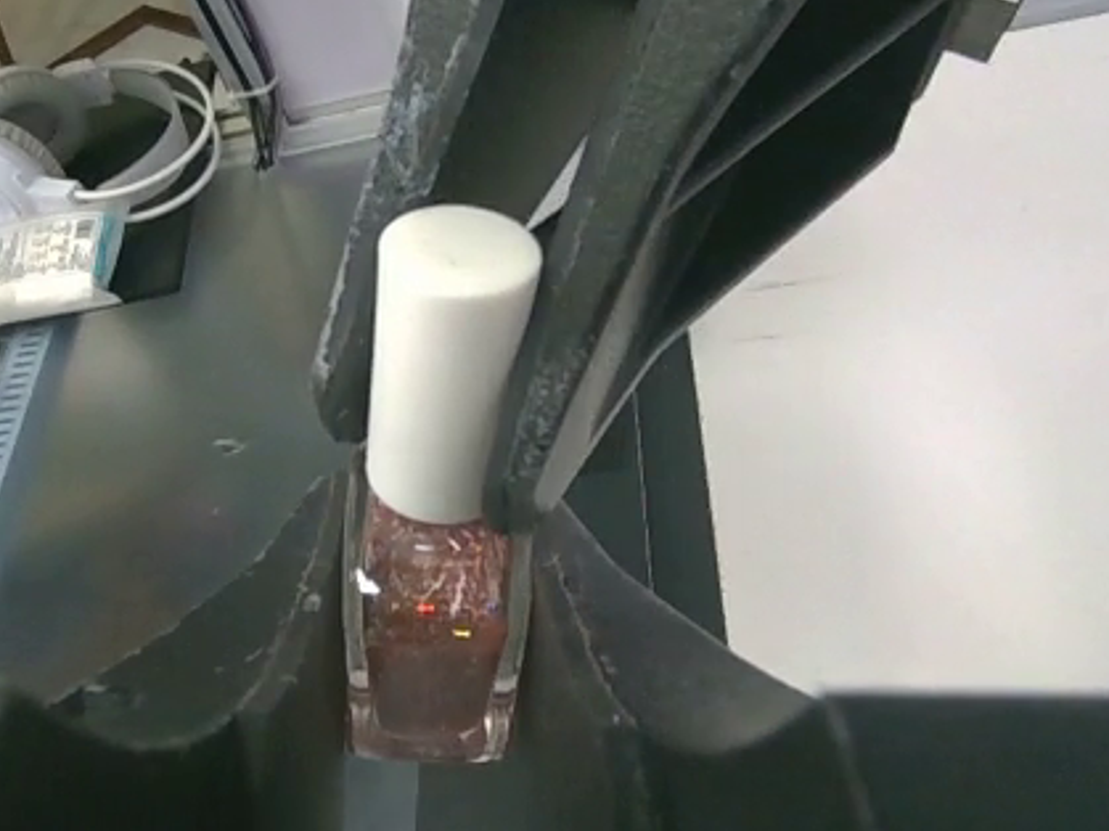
### Would a line sliding down from the top of the photo reach the white headset before the small bottle near (435, 583)?
yes

### Is a leftward move in the image the correct choice for getting from the white cap near (459, 265) to the white headset?
yes

### Cropping in from just one edge, from which edge, bottom or top, would the small bottle near (435, 583) survive longer than the white headset?
top

### Does the left side of the frame lie nearer to the white headset than the right side does?
yes

### Sorting objects by depth in ascending order, with depth measured from the camera, which comes first, the white cap near (459, 265) or the white headset?
the white cap

